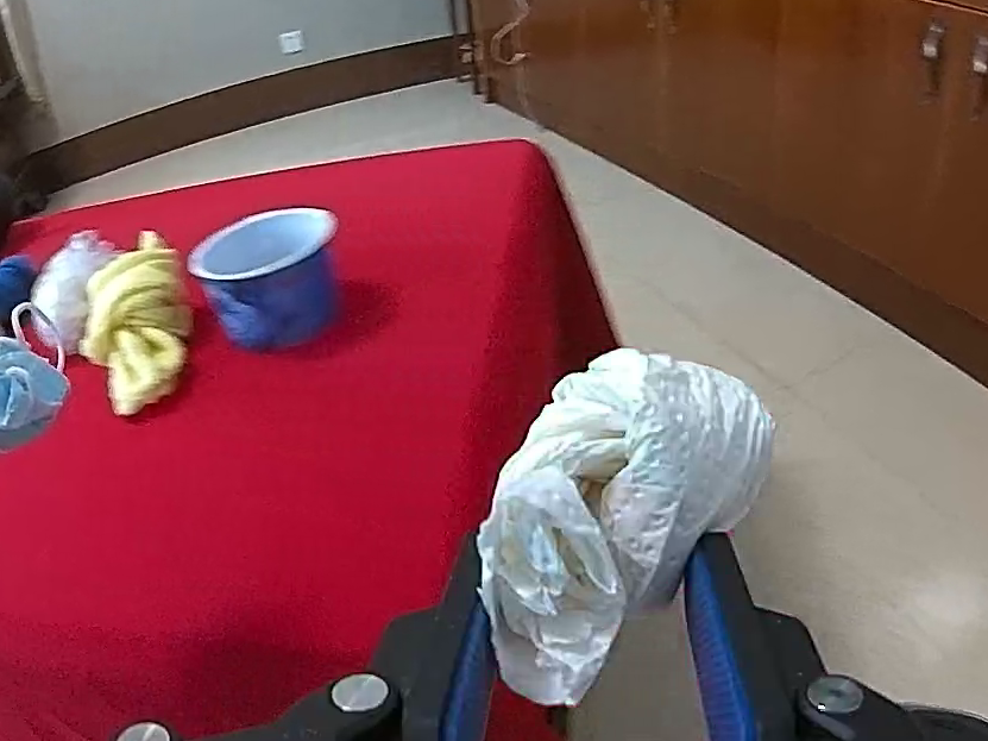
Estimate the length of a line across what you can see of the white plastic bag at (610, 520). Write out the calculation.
True size ~ 3.5 cm
Edge pixels: (523, 443), (679, 581)
Size in pixels = sqrt((679 - 523)**2 + (581 - 443)**2) = 208 px
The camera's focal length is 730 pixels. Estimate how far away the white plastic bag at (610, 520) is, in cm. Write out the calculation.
Depth = focal length * true size / size in pixels = 730 * 3.5 / 208 = 12.3 cm
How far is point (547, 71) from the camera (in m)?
2.038
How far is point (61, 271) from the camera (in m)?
0.387
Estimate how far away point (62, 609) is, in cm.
22.7
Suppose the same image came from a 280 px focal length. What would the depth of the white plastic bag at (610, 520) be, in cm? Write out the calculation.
Depth = focal length * true size / size in pixels = 280 * 3.5 / 208 = 4.7 cm
